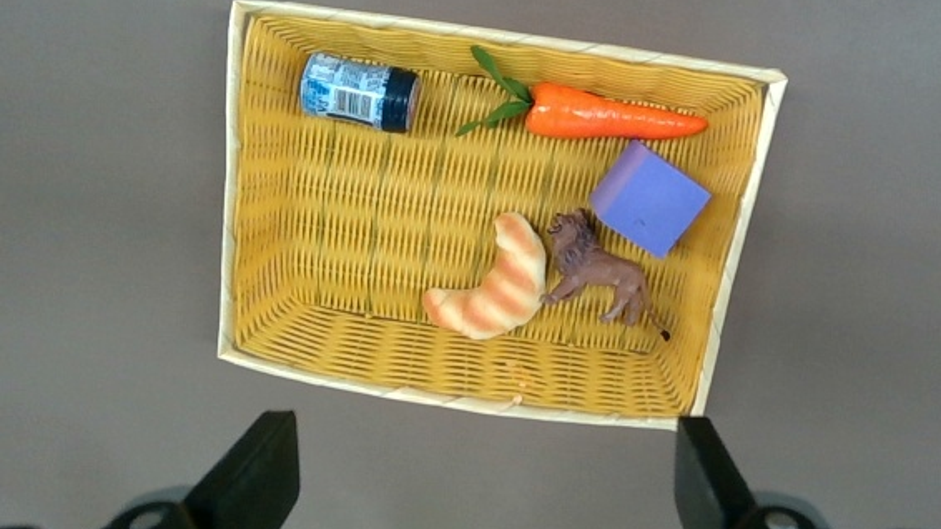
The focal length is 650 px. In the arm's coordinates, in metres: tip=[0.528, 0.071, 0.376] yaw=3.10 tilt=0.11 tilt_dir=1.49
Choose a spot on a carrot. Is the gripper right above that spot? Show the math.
Carrot: at (559, 110)
Going straight down, the gripper lands at: (520, 167)
Gap right in the picture ≈ 0.030 m
Gap up in the picture ≈ 0.049 m
Picture right, in the arm's axes = (cos(yaw), sin(yaw)) = (cos(3.10), sin(3.10)) = (-0.999, 0.042)
Picture up, in the arm's axes = (-sin(yaw), cos(yaw)) = (-0.042, -0.999)
Move = gap right * picture right + gap up * picture up = 0.030 * (-0.999, 0.042) + 0.049 * (-0.042, -0.999) = (-0.032, -0.048) m
Goal = tip + move = (0.528, 0.071) + (-0.032, -0.048) = (0.496, 0.023) m
Distance to move = sqrt((-0.032)^2 + (-0.048)^2) = 0.058 m
Lined up (within 0.02 m)? 0.058 >= 0.02, so no
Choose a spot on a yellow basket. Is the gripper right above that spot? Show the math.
Yellow basket: at (349, 218)
Going straight down, the gripper lands at: (520, 167)
Gap right in the picture ≈ -0.142 m
Gap up in the picture ≈ -0.041 m
Picture right, in the arm's axes = (cos(yaw), sin(yaw)) = (cos(3.10), sin(3.10)) = (-0.999, 0.042)
Picture up, in the arm's axes = (-sin(yaw), cos(yaw)) = (-0.042, -0.999)
Move = gap right * picture right + gap up * picture up = -0.142 * (-0.999, 0.042) + (-0.041) * (-0.042, -0.999) = (0.144, 0.035) m
Goal = tip + move = (0.528, 0.071) + (0.144, 0.035) = (0.672, 0.106) m
Distance to move = sqrt(0.144^2 + 0.035^2) = 0.148 m
Lined up (within 0.02 m)? 0.148 >= 0.02, so no
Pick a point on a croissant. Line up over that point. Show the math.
Croissant: at (482, 313)
Going straight down, the gripper lands at: (520, 167)
Gap right in the picture ≈ -0.031 m
Gap up in the picture ≈ -0.112 m
Picture right, in the arm's axes = (cos(yaw), sin(yaw)) = (cos(3.10), sin(3.10)) = (-0.999, 0.042)
Picture up, in the arm's axes = (-sin(yaw), cos(yaw)) = (-0.042, -0.999)
Move = gap right * picture right + gap up * picture up = -0.031 * (-0.999, 0.042) + (-0.112) * (-0.042, -0.999) = (0.036, 0.111) m
Goal = tip + move = (0.528, 0.071) + (0.036, 0.111) = (0.564, 0.182) m
Distance to move = sqrt(0.036^2 + 0.111^2) = 0.117 m
Lined up to begin with (within 0.02 m)? 0.117 >= 0.02, so no
